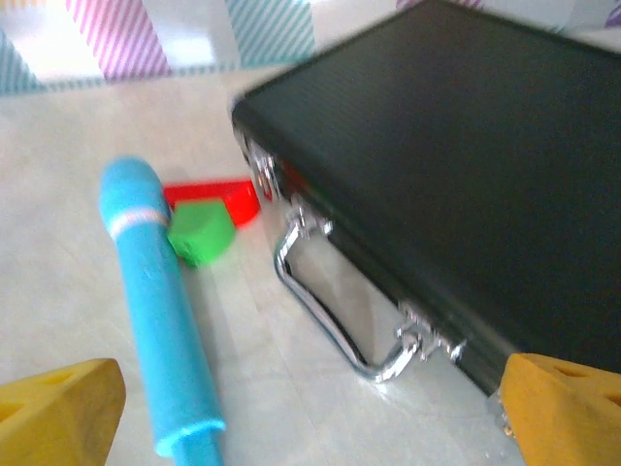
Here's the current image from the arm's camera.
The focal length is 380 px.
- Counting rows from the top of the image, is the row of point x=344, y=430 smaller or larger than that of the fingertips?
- Larger.
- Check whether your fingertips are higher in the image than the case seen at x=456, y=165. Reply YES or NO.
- NO.
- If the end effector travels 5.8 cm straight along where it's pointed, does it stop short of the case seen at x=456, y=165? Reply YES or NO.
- YES.
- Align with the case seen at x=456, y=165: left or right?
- Right.
